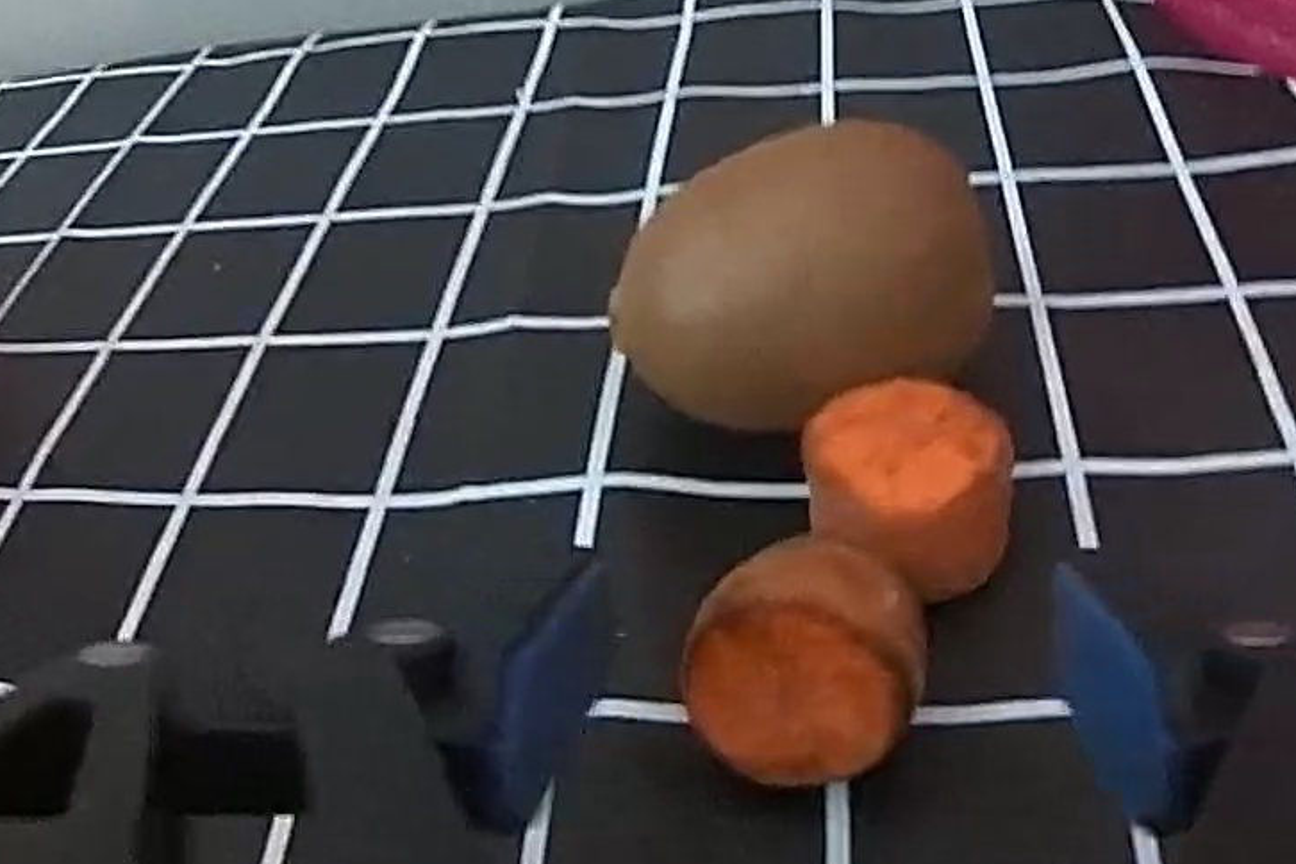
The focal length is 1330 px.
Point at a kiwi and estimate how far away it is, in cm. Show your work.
Location: (830, 261)
Opposite edges: (614, 340), (981, 217)
Size in the image = √((981 - 614)² + (340 - 217)²) = 387 px
Physical size ≈ 6.2 cm
Distance from the camera = focal length · physical size / size in the image = 1330 · 6.2 / 387 = 21.3 cm
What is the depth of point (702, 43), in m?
0.358
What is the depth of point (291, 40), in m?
0.385
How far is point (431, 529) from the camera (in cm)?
21.0
